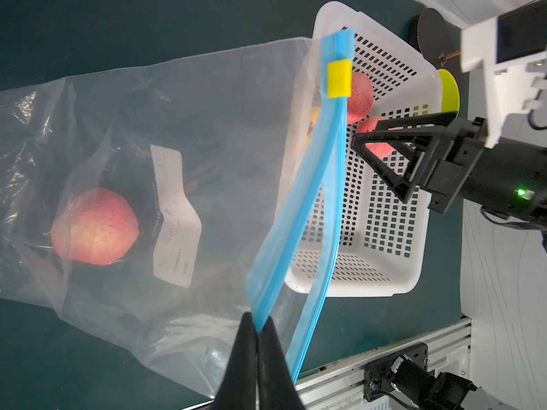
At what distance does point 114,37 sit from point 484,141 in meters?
0.391

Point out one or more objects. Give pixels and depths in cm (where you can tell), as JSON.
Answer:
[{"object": "pink peach", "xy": [94, 227], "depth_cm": 25.7}, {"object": "yellow slider", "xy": [339, 79]}, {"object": "clear zip-top bag", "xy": [149, 117]}, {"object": "blue zipper", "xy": [300, 199]}]

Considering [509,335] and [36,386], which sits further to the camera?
[509,335]

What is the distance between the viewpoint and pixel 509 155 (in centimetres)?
19.8

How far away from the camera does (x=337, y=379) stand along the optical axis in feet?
1.493

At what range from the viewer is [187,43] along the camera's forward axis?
299mm

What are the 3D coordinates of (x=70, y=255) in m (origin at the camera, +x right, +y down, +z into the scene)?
(-0.233, 0.054, 0.251)

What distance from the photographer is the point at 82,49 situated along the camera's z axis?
9.75 inches

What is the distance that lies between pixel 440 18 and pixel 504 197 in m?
0.527

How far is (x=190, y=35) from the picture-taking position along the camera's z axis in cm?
30.0

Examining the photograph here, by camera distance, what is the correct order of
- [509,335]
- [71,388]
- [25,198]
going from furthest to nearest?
[509,335] > [71,388] > [25,198]

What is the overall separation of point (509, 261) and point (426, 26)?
1.833ft

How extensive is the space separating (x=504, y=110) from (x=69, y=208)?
41.4 centimetres

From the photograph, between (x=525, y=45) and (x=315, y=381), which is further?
(x=315, y=381)

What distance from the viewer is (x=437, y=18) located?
0.511 meters

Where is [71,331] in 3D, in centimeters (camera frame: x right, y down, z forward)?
(-23.9, 14.0, 26.0)

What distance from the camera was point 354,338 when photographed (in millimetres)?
473

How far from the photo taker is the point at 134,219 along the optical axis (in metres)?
0.278
